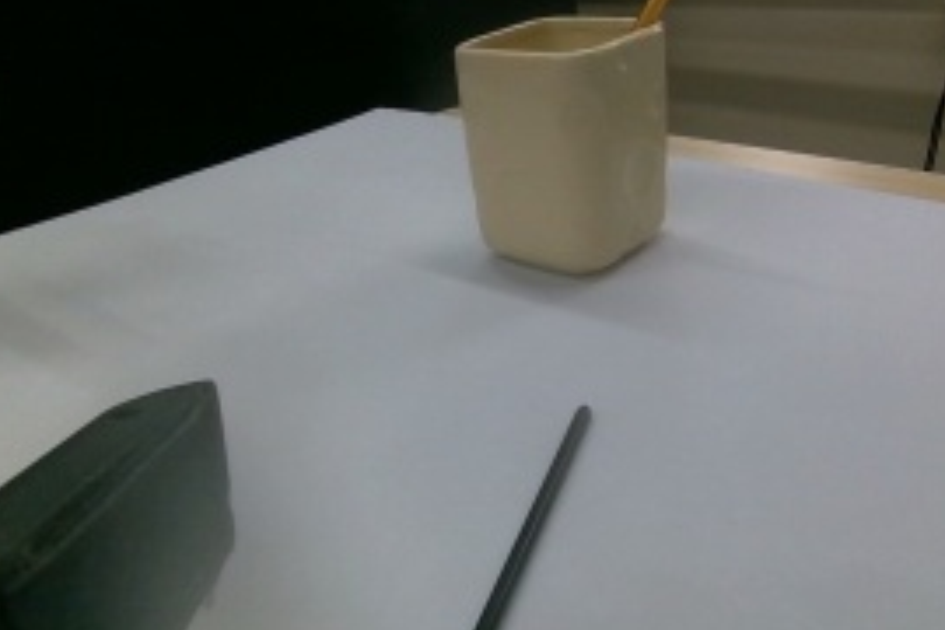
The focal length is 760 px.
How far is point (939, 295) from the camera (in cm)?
33.7
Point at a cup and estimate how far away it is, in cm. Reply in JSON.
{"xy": [561, 75], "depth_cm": 32.6}
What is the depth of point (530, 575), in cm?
22.7
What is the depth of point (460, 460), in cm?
27.5
